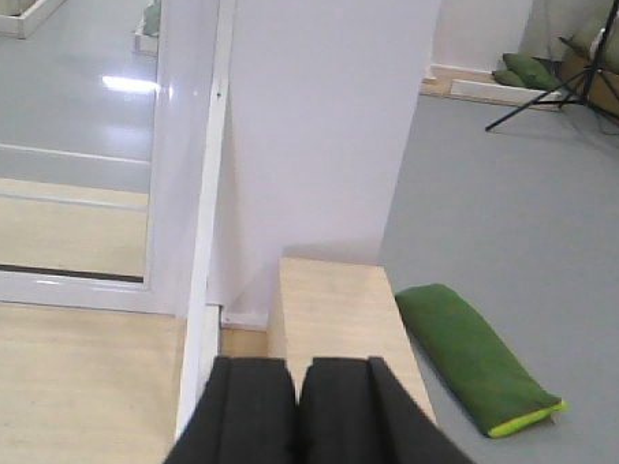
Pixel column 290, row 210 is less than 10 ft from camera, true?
yes

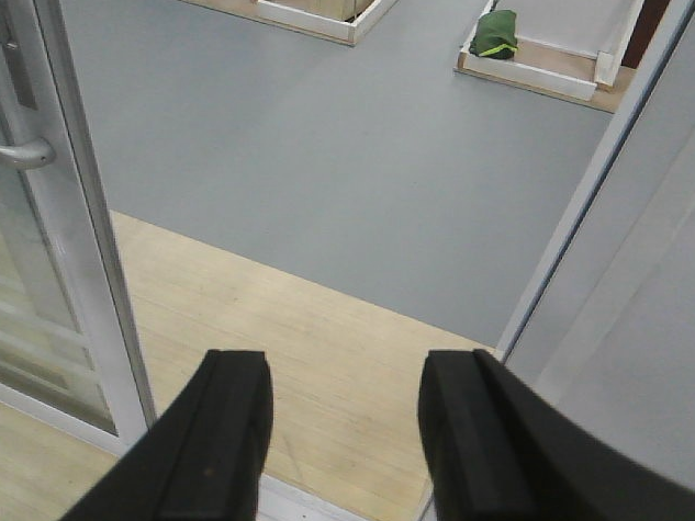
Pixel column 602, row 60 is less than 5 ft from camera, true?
no

